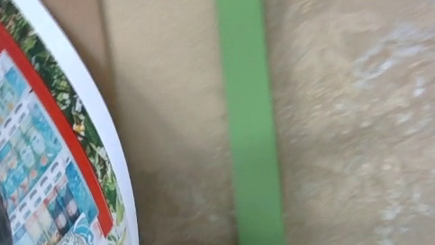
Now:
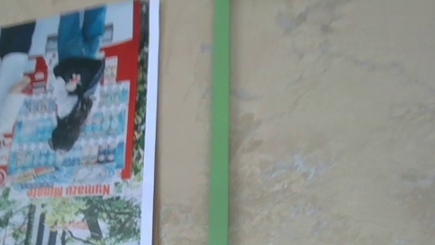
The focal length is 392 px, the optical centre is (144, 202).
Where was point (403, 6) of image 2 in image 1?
out of view
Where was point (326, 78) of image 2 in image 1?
out of view
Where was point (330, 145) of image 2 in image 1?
out of view
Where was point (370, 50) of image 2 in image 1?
out of view
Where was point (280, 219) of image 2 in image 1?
[410, 180]
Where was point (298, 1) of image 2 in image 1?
out of view
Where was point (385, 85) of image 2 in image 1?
out of view
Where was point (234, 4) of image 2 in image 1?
out of view
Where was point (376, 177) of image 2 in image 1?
out of view
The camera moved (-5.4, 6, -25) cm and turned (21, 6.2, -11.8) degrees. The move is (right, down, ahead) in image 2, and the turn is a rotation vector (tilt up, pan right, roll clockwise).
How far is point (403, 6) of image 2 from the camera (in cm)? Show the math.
Same point in image 1: out of view, so can't triangulate
Depth ≈ 47.7 cm
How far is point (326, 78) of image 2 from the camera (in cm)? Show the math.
Same point in image 1: out of view, so can't triangulate
Depth ≈ 47.0 cm
